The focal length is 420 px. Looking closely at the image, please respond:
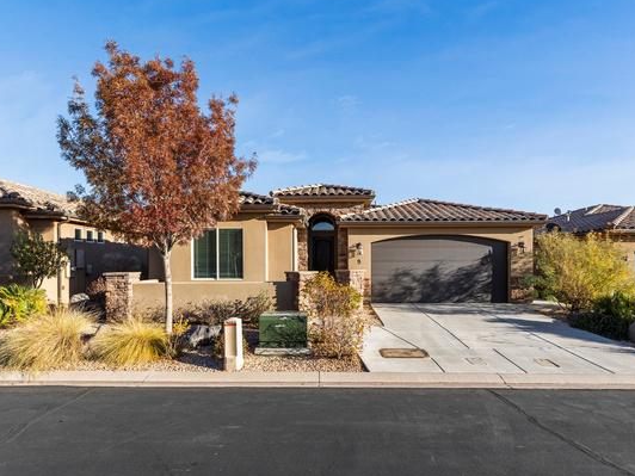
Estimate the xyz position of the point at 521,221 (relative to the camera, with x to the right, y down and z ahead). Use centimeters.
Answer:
(767, -63, 1553)

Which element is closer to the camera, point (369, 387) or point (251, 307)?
point (369, 387)

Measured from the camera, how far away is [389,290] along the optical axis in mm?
15963

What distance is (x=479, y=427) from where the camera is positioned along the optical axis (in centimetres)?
523

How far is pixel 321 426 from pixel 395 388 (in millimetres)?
2016

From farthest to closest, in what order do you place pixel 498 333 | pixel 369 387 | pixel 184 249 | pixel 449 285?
pixel 449 285 → pixel 184 249 → pixel 498 333 → pixel 369 387

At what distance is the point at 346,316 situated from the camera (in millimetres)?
8579

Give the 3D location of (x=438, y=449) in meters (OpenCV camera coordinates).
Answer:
(1.37, 2.38, 4.66)

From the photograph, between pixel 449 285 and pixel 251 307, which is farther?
pixel 449 285

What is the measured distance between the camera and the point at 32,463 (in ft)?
14.6

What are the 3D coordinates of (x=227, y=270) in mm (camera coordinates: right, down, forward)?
(-2908, 1046, 13495)

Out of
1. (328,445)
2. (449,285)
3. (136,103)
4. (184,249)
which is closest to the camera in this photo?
(328,445)

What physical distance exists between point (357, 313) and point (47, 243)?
995 centimetres

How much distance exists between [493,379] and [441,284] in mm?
8944

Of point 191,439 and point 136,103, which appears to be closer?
point 191,439

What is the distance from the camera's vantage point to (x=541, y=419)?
5480 millimetres

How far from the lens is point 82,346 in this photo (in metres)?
8.46

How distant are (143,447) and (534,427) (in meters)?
4.74

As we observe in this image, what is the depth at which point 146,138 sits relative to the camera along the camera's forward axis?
8.50m

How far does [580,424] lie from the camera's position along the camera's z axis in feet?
17.4

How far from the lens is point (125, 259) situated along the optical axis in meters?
20.0

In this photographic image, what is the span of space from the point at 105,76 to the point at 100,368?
19.4ft

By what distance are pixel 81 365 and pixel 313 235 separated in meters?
13.5
